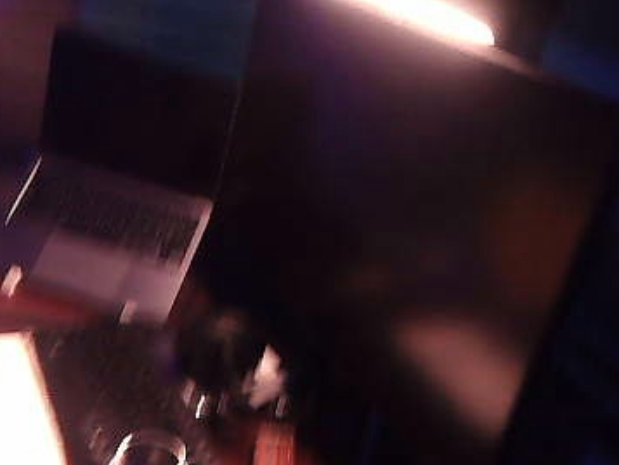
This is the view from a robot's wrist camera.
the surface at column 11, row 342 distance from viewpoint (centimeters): 108
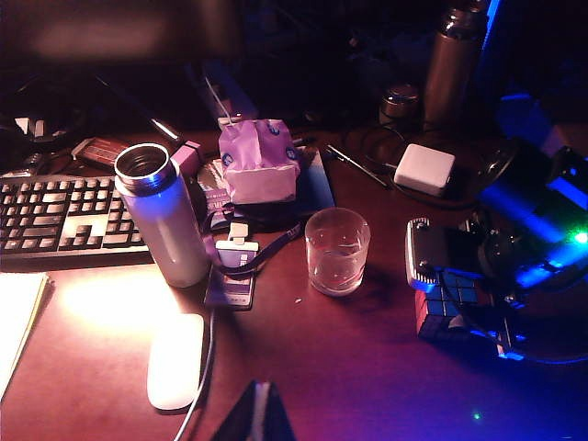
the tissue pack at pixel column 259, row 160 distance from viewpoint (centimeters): 59
